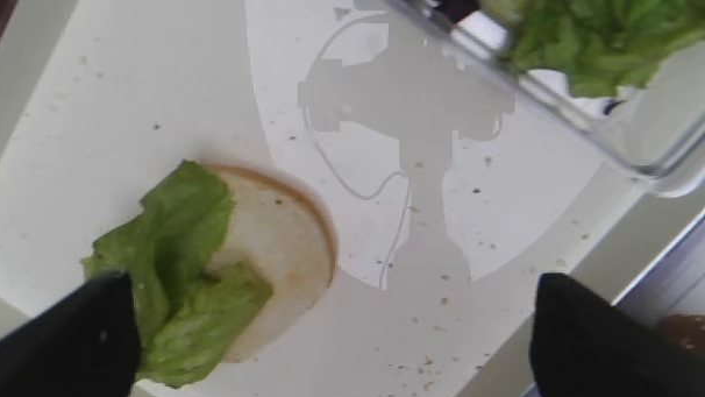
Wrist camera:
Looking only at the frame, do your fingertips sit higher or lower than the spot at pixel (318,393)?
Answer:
Higher
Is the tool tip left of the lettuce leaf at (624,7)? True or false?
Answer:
True
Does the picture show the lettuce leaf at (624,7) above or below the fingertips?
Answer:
Above
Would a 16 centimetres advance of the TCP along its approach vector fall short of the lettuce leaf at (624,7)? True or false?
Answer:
False
